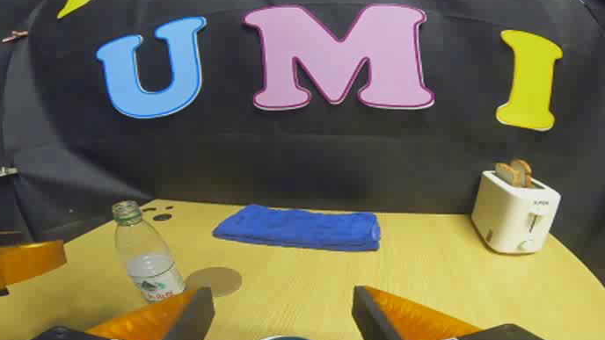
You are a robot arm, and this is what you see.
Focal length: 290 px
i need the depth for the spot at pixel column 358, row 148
About 64.0 cm from the camera.
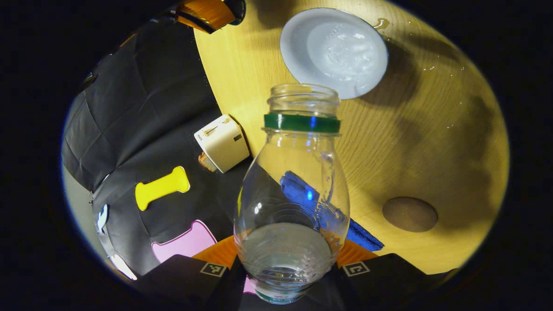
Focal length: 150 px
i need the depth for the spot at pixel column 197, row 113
About 65.0 cm from the camera.
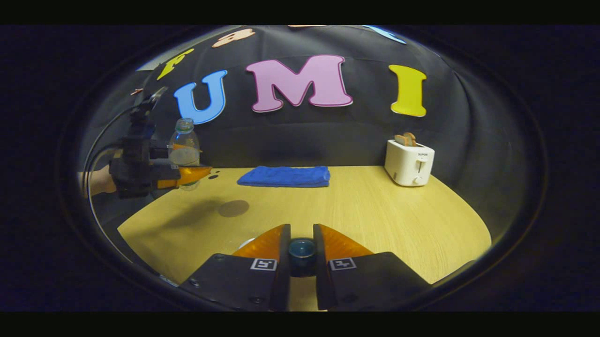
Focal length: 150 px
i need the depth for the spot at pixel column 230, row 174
About 70.4 cm from the camera.
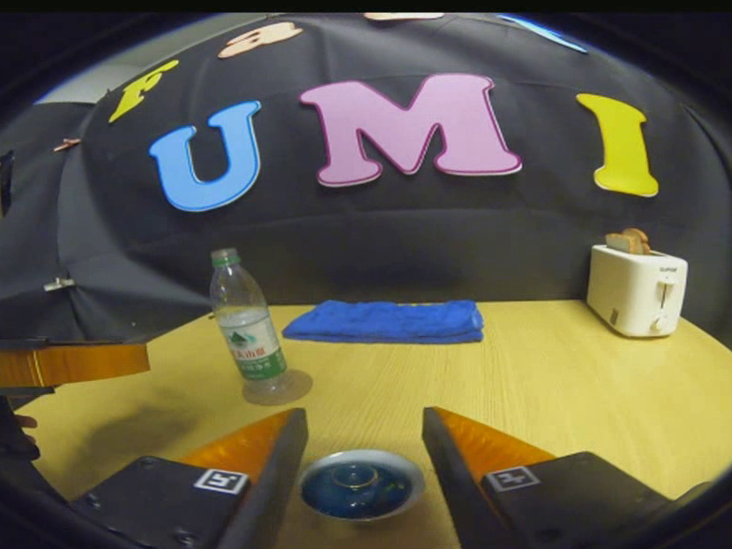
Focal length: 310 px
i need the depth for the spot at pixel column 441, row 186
About 54.5 cm from the camera.
